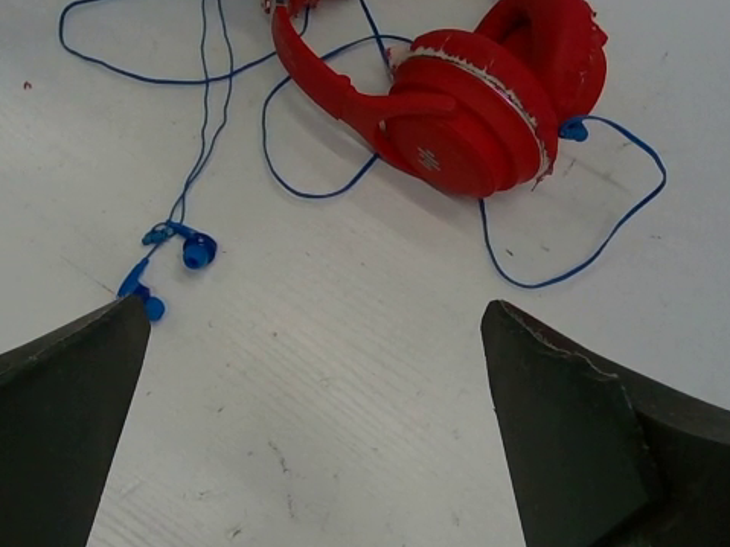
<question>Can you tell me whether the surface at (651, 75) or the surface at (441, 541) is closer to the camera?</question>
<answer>the surface at (441, 541)</answer>
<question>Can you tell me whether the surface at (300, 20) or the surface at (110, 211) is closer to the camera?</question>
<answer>the surface at (110, 211)</answer>
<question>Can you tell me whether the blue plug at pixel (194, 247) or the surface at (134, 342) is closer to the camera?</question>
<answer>the surface at (134, 342)</answer>
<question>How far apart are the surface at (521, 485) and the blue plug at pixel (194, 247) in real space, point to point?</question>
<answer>approx. 0.205 meters</answer>
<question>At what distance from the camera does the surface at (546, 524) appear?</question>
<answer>approx. 0.111 meters</answer>
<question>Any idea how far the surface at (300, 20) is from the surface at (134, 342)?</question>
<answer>approx. 0.268 meters</answer>
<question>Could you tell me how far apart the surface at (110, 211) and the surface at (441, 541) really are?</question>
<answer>approx. 0.227 meters</answer>
